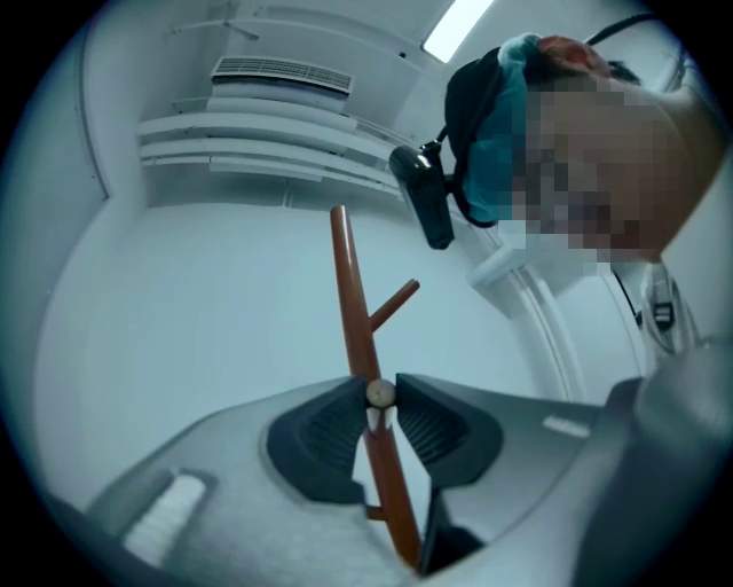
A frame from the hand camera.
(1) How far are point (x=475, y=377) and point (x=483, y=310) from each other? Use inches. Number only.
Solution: 28.4
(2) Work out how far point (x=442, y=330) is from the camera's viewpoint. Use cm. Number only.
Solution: 110.9
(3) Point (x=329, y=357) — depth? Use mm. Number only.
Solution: 728
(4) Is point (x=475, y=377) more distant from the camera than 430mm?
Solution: Yes
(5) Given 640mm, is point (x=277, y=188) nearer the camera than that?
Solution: No
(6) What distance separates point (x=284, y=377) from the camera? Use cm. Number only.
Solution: 60.8
